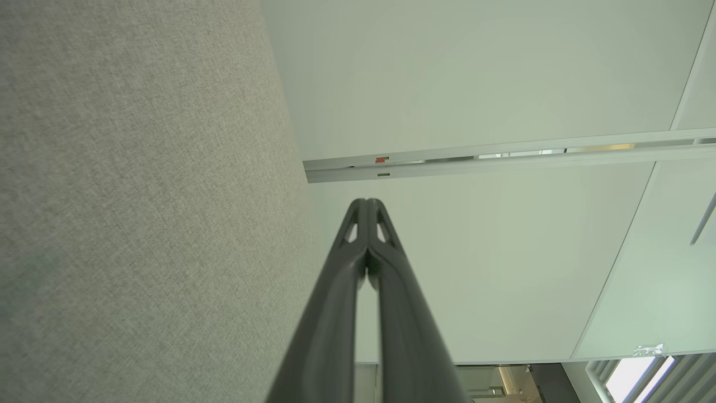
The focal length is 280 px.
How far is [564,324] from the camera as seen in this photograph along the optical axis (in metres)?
1.026

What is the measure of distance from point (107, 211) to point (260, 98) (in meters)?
0.208

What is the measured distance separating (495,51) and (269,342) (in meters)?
0.711

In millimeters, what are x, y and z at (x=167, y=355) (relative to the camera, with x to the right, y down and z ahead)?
(-121, 104, 167)

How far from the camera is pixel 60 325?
0.115 m

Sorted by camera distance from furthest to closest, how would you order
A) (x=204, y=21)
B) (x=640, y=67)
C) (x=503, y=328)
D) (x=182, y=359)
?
1. (x=503, y=328)
2. (x=640, y=67)
3. (x=204, y=21)
4. (x=182, y=359)

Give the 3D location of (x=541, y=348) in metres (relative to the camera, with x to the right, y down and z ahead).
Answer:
(0.766, 0.657, 1.109)

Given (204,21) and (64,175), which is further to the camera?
(204,21)

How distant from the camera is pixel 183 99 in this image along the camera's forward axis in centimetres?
19.2

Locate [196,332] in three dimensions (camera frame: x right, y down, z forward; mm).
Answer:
(-115, 101, 190)

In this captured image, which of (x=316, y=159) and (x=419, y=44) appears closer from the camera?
(x=419, y=44)

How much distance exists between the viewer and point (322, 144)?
29.72 inches

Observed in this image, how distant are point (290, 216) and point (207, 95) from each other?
0.185m

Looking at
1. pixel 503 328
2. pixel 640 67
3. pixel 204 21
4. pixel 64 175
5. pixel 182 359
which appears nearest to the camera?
pixel 64 175

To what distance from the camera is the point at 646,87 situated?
0.625 meters

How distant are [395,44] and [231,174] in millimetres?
539

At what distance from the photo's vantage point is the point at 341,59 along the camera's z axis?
2.125 ft

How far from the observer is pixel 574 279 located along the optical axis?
931 millimetres

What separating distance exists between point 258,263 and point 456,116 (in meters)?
0.605

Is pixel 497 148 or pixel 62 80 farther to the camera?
pixel 497 148

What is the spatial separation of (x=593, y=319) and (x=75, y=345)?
4.793ft

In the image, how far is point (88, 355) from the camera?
0.409ft

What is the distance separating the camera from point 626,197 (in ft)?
2.522
